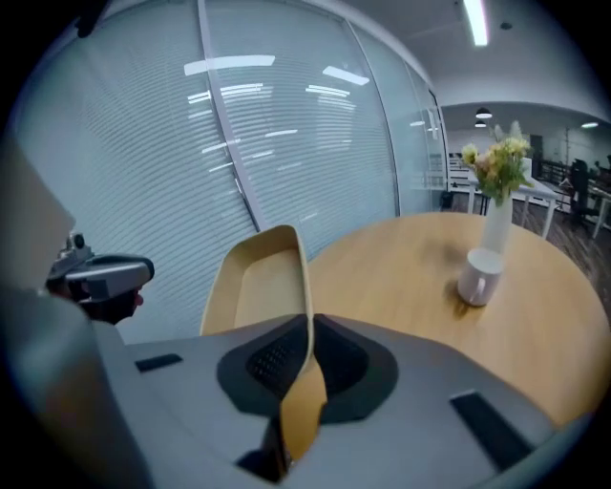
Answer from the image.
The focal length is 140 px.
Find the depth of pixel (406, 244).
A: 47 cm
B: 11 cm
C: 23 cm
D: 6 cm
Answer:
A
Which has the larger distance to the camera, pixel (357, 298) or pixel (221, 260)?
A: pixel (221, 260)
B: pixel (357, 298)
Answer:
A
How far does the camera sit from pixel (368, 144)?
A: 132 cm
B: 78 cm
Answer:
B
Please tell me the depth of pixel (197, 333) as seen from the camera.
A: 73 cm
B: 161 cm
C: 109 cm
D: 49 cm
Answer:
D
How far away from the viewer does pixel (272, 161) sit?
A: 52 cm
B: 18 cm
C: 30 cm
Answer:
A
How far does the camera sit from pixel (344, 200)?
A: 39 cm
B: 78 cm
Answer:
B
